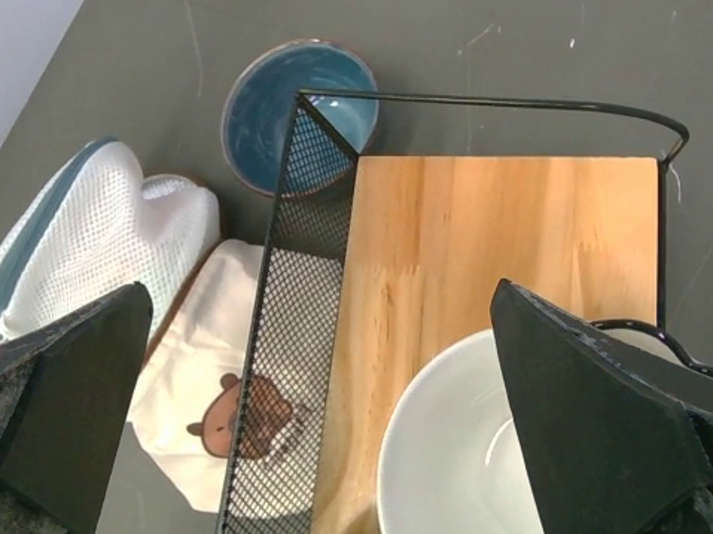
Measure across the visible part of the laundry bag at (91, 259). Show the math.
Real size ≈ 12.3 cm
Edges: (24, 214), (169, 311)
Size in the image = √((169 − 24)² + (311 − 214)²) = 174 px
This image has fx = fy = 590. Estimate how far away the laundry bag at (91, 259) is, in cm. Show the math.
Distance = focal length × real size / size in the image = 590 × 12.3 / 174 = 41.7 cm
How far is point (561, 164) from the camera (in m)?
0.29
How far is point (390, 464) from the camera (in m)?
0.21
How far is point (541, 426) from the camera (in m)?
0.12
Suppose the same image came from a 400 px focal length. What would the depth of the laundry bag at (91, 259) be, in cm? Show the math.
Distance = focal length × real size / size in the image = 400 × 12.3 / 174 = 28.3 cm
